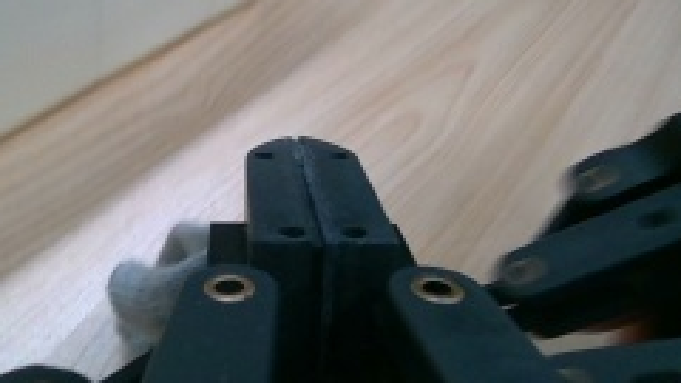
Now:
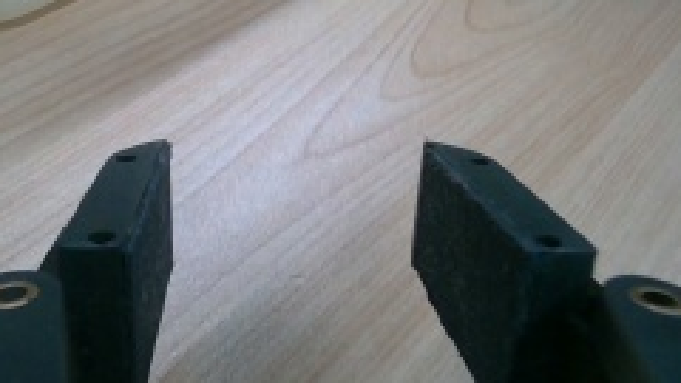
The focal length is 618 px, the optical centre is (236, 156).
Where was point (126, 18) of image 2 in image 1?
out of view
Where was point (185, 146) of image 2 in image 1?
out of view
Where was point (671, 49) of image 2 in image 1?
hidden
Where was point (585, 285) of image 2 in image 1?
on the gripper
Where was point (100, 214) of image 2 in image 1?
on the gripper
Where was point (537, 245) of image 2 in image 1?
on the gripper
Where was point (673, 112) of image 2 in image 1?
out of view
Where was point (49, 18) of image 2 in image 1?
out of view
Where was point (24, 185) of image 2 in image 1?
out of view
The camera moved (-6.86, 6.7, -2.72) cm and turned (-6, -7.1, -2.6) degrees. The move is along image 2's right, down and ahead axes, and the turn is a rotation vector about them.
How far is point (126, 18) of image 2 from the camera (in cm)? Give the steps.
Same point in image 1: out of view, so can't triangulate
Depth: about 17.9 cm
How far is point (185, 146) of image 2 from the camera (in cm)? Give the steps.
Same point in image 1: out of view, so can't triangulate
Depth: about 15.2 cm
